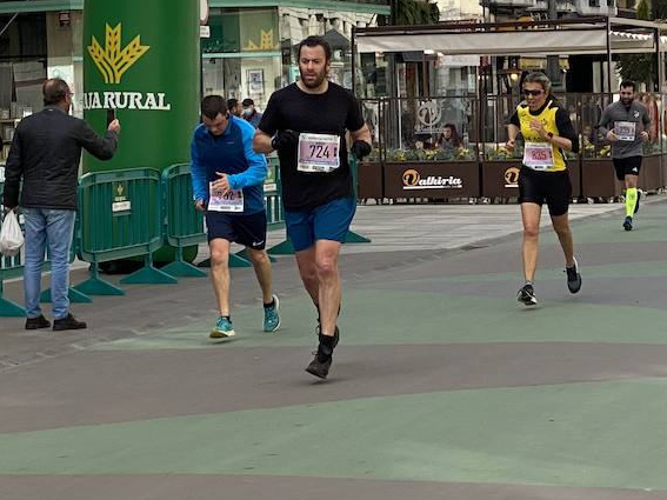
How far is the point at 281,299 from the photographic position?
631 inches

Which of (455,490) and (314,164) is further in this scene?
(314,164)

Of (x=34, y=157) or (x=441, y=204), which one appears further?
(x=441, y=204)

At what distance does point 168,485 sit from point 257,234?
567cm

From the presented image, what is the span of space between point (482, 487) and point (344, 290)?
8.91 m

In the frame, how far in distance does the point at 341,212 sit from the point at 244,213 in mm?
2082

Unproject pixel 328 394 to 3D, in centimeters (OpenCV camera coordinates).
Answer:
(-3, 76, 1047)

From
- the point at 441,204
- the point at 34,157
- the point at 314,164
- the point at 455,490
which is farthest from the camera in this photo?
the point at 441,204

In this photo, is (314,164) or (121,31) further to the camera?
(121,31)

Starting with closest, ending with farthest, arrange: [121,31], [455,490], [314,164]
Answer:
[455,490] → [314,164] → [121,31]

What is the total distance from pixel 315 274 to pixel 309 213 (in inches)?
14.8

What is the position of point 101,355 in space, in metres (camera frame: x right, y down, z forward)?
(-1.49, 0.68, 12.72)

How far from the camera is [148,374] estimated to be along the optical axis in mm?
11640

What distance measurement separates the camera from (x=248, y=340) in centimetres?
1317

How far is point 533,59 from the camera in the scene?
41.3m

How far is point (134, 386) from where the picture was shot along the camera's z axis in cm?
1116

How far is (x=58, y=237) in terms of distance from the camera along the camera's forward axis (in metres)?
14.4

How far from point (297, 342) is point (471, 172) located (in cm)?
1730

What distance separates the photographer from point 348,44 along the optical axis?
3739 centimetres

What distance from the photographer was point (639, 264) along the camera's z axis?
17.9m

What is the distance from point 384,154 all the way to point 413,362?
19.2 meters

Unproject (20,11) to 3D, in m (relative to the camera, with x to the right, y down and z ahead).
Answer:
(-5.21, -3.97, 32.83)

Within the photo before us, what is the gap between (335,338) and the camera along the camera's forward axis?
434 inches
